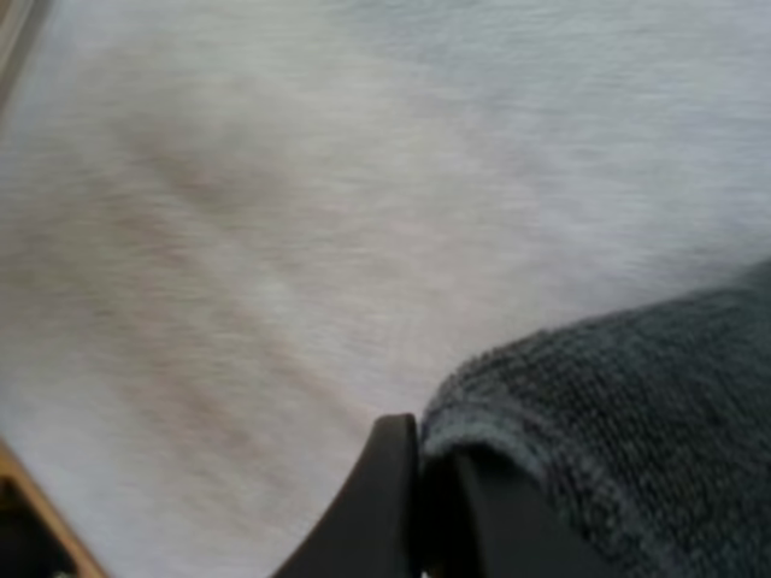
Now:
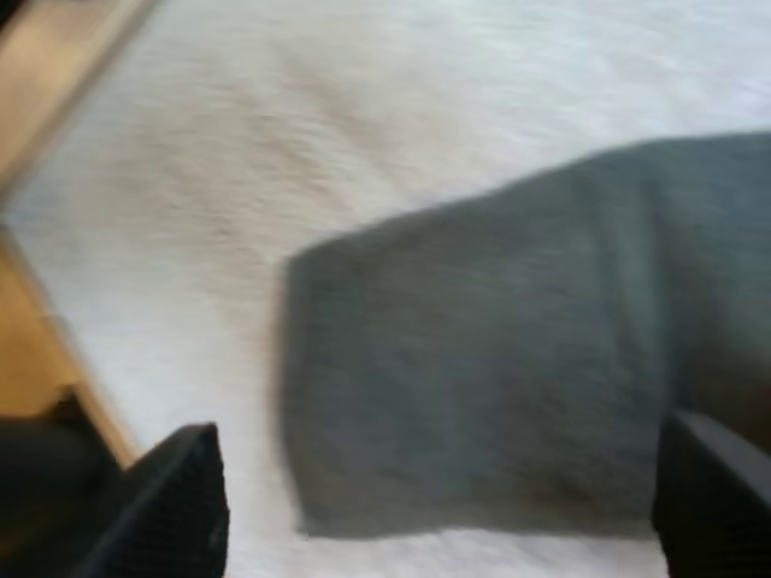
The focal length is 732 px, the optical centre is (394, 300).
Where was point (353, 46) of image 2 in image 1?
[184, 114]
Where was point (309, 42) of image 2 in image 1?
[145, 117]
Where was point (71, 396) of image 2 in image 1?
[7, 487]
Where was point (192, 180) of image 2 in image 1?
[69, 267]
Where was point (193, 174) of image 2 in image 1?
[69, 261]
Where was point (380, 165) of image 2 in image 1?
[224, 225]
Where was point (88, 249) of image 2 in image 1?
out of view
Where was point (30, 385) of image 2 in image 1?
out of view
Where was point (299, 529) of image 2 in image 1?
out of view
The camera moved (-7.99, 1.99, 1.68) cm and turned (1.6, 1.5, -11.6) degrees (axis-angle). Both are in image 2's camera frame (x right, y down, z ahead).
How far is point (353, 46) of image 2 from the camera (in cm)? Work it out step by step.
In image 1: (184, 114)
Lens distortion: small
With the camera's turn undone = (184, 114) rotated by (-1.6, -1.5, 11.6) degrees = (205, 94)
Shift in x = 205 - 353 = -148 px
Pixels from centre = 205 - 394 = -189 px
Depth = (focal length * move right - pixels from centre * move ahead) / shift = (732 * (-7.99) - (-189) * 1.68) / (-148) = (-5848.68 - (-317.52)) / (-148) = -5531.16 / (-148) = 37.4 cm
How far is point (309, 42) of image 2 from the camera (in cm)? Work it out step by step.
In image 1: (145, 117)
Lens distortion: small
With the camera's turn undone = (145, 117) rotated by (-1.6, -1.5, 11.6) degrees = (166, 89)
Shift in x = 166 - 309 = -143 px
Pixels from centre = 166 - 394 = -228 px
Depth = (focal length * move right - pixels from centre * move ahead) / shift = (732 * (-7.99) - (-228) * 1.68) / (-143) = (-5848.68 - (-383.04)) / (-143) = -5465.64 / (-143) = 38.2 cm
